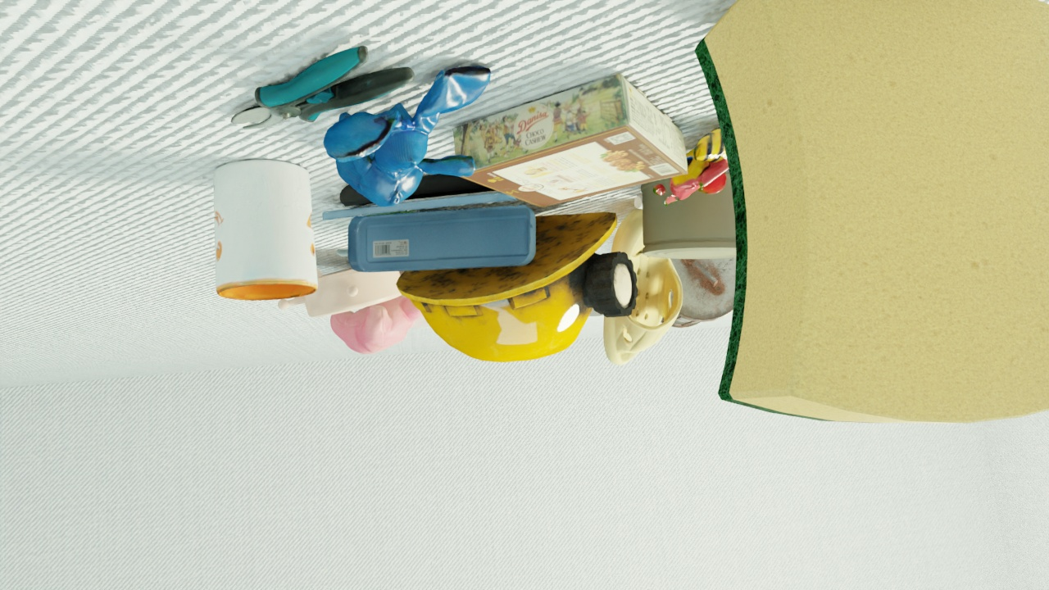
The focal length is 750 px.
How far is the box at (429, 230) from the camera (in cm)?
72.8
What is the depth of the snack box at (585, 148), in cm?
60.9
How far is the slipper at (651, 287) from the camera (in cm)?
94.2
